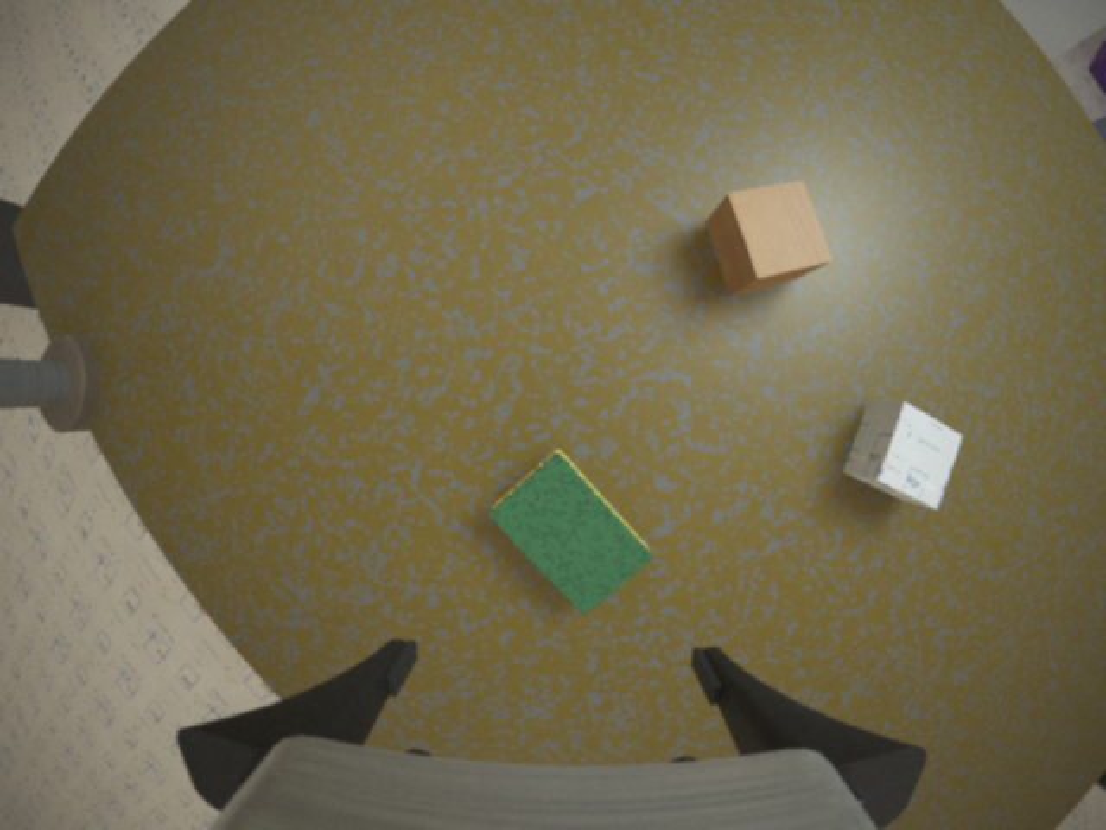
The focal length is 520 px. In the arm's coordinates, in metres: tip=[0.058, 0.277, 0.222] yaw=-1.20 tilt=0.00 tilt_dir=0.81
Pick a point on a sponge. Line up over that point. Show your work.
Sponge: at (571, 533)
Going straight down, the gripper lands at: (558, 509)
Offset right in the picture ≈ 0.008 m
Offset up in the picture ≈ -0.016 m
Picture right, in the arm's axes = (cos(yaw), sin(yaw)) = (cos(-1.20), sin(-1.20)) = (0.362, -0.932)
Picture up, in the arm's axes = (-sin(yaw), cos(yaw)) = (0.932, 0.362)
Move = offset right * picture right + offset up * picture up = 0.008 * (0.362, -0.932) + (-0.016) * (0.932, 0.362) = (-0.012, -0.013) m
New position = tip + move = (0.058, 0.277) + (-0.012, -0.013) = (0.046, 0.264) m
Length of the move = sqrt((-0.012)^2 + (-0.013)^2) = 0.018 m
Lined up already (within 0.02 m)? 0.018 < 0.02, so yes
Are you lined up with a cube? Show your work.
Cube: at (766, 237)
Going straight down, the gripper lands at: (558, 509)
Offset right in the picture ≈ 0.119 m
Offset up in the picture ≈ 0.163 m
Picture right, in the arm's axes = (cos(yaw), sin(yaw)) = (cos(-1.20), sin(-1.20)) = (0.362, -0.932)
Picture up, in the arm's axes = (-sin(yaw), cos(yaw)) = (0.932, 0.362)
Move = offset right * picture right + offset up * picture up = 0.119 * (0.362, -0.932) + 0.163 * (0.932, 0.362) = (0.195, -0.052) m
New position = tip + move = (0.058, 0.277) + (0.195, -0.052) = (0.253, 0.225) m
Length of the move = sqrt(0.195^2 + (-0.052)^2) = 0.202 m
Lined up (within 0.02 m)? 0.202 >= 0.02, so no
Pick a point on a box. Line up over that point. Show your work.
Box: at (902, 452)
Going straight down, the gripper lands at: (558, 509)
Offset right in the picture ≈ 0.224 m
Offset up in the picture ≈ 0.037 m
Picture right, in the arm's axes = (cos(yaw), sin(yaw)) = (cos(-1.20), sin(-1.20)) = (0.362, -0.932)
Picture up, in the arm's axes = (-sin(yaw), cos(yaw)) = (0.932, 0.362)
Move = offset right * picture right + offset up * picture up = 0.224 * (0.362, -0.932) + 0.037 * (0.932, 0.362) = (0.116, -0.195) m
New position = tip + move = (0.058, 0.277) + (0.116, -0.195) = (0.174, 0.082) m
Length of the move = sqrt(0.116^2 + (-0.195)^2) = 0.227 m
Lined up already (within 0.02 m)? 0.227 >= 0.02, so no
